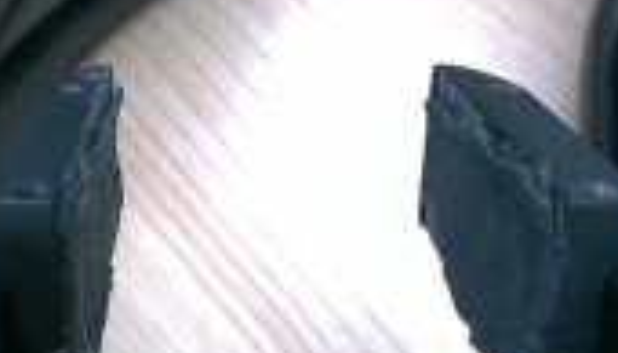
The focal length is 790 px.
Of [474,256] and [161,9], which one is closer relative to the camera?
[474,256]

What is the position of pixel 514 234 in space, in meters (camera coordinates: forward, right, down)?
(0.083, 0.020, 0.006)

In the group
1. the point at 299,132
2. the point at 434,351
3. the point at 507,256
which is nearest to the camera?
the point at 507,256

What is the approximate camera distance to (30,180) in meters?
0.072

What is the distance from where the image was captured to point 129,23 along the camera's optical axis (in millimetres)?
208

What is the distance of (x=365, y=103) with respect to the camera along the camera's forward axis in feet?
0.629

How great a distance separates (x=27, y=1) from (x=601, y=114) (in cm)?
11.5

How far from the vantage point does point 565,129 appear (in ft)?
0.284

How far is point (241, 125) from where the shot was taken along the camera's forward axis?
0.194 m

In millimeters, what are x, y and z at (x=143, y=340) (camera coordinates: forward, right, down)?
(178, -37, 36)

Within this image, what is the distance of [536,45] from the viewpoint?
0.629 feet

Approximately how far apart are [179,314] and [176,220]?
0.022 m

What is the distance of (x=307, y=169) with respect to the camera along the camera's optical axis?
0.188m

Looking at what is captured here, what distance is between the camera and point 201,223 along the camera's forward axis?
18.6cm

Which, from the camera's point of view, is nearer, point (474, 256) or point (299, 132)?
point (474, 256)

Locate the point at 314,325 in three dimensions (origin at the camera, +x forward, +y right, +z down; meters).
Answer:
(0.175, 0.000, 0.032)

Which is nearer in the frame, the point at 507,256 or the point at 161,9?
the point at 507,256

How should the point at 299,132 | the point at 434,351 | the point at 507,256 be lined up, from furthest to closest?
the point at 299,132 > the point at 434,351 > the point at 507,256

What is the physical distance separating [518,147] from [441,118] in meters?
0.016

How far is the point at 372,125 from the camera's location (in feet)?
0.622

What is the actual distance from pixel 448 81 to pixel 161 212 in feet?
0.348
